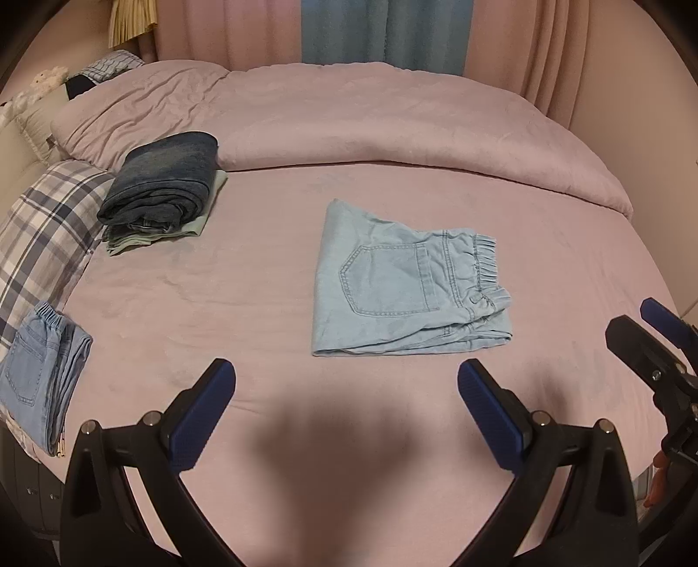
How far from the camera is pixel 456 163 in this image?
49.0 cm

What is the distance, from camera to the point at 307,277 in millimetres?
340

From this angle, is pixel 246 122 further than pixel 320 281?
Yes

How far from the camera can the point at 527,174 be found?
48.4 cm

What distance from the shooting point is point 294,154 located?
0.478 meters

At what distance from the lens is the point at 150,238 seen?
0.374 m

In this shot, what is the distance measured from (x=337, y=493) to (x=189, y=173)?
0.482 meters

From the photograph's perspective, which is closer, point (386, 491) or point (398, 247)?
point (386, 491)

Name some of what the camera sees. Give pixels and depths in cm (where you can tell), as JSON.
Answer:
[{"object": "rolled pink duvet", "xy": [392, 126], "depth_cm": 46.7}, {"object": "plaid pillow", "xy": [39, 235]}]

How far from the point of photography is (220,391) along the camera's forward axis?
0.093 m

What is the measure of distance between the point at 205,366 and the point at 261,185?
34.8 centimetres

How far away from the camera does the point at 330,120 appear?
47.5 cm

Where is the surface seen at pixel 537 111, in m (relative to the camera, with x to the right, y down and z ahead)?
(0.828, -0.765, 0.765)

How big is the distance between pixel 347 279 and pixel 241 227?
0.667ft

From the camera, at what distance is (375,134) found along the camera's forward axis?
1.522 ft

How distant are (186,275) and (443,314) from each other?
345 mm

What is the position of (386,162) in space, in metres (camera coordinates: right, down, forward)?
(0.081, -0.256, 0.515)

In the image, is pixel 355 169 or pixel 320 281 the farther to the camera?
pixel 355 169
